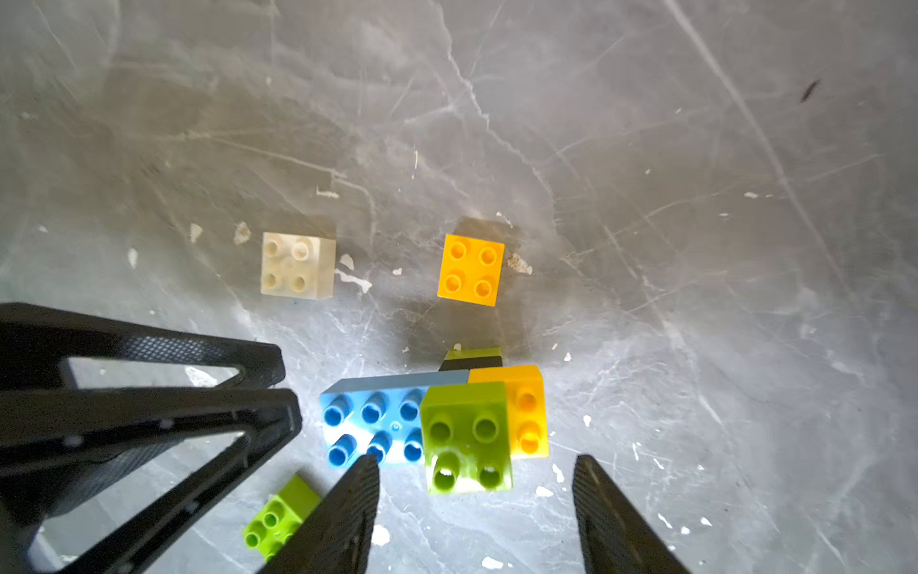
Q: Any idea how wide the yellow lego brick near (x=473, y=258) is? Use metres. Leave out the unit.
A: 0.031
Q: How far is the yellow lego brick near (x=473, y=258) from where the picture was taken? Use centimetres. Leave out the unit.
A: 17.0
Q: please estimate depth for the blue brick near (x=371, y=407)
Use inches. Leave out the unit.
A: 5.4
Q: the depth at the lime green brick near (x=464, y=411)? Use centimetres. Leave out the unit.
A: 11.3
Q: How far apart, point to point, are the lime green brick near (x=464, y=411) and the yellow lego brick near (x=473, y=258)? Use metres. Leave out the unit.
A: 0.080
